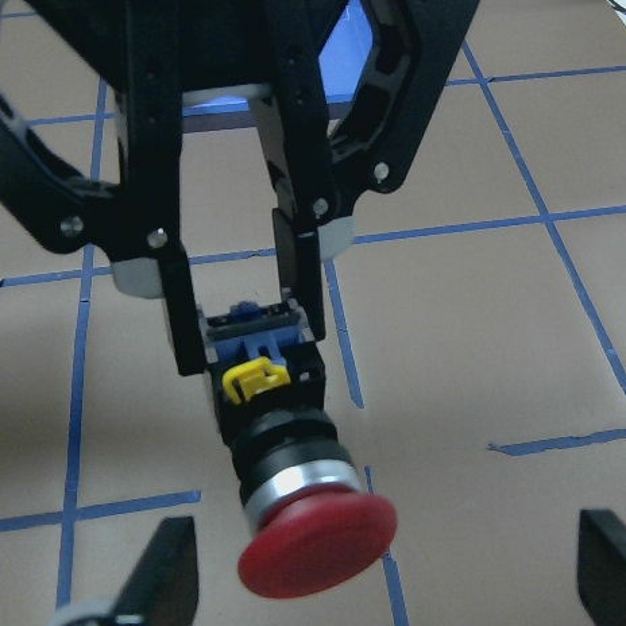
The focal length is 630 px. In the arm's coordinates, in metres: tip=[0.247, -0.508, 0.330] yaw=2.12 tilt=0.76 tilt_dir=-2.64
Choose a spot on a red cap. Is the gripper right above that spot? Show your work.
Red cap: at (315, 557)
Going straight down, the gripper lands at: (382, 535)
Error right in the picture: about -0.018 m
Error up in the picture: about -0.004 m
Picture right, in the arm's axes = (cos(yaw), sin(yaw)) = (cos(2.12), sin(2.12)) = (-0.522, 0.853)
Picture up, in the arm's axes = (-sin(yaw), cos(yaw)) = (-0.853, -0.522)
Move = error right * picture right + error up * picture up = -0.018 * (-0.522, 0.853) + (-0.004) * (-0.853, -0.522) = (0.013, -0.013) m
New position = tip + move = (0.247, -0.508) + (0.013, -0.013) = (0.260, -0.521) m
Length of the move = sqrt(0.013^2 + (-0.013)^2) = 0.018 m
Lined up (within 0.02 m)? 0.018 < 0.02, so yes
